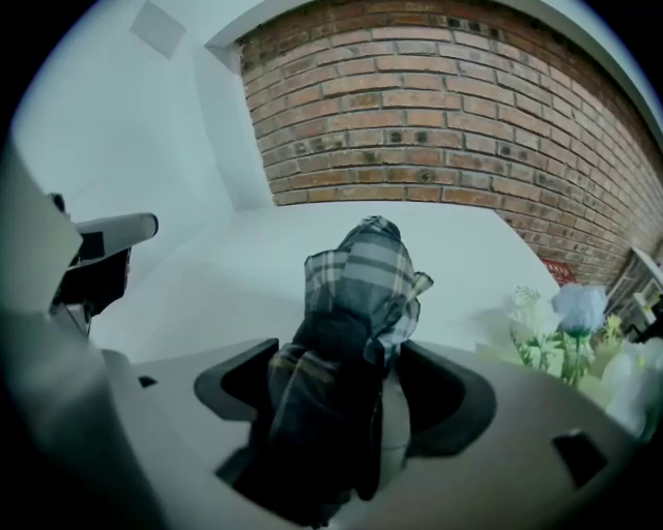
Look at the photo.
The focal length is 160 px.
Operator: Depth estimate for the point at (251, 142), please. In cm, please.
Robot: Maybe 47.5 cm.
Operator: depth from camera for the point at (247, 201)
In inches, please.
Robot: The camera is 21.0 in from the point at (247, 201).
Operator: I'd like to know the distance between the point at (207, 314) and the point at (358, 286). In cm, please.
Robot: I'd say 18.9 cm.
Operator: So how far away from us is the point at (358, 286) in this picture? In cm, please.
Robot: The point at (358, 286) sits about 10.0 cm away.
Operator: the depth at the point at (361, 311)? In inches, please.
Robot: Looks like 3.8 in.
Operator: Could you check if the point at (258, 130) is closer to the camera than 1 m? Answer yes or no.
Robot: Yes
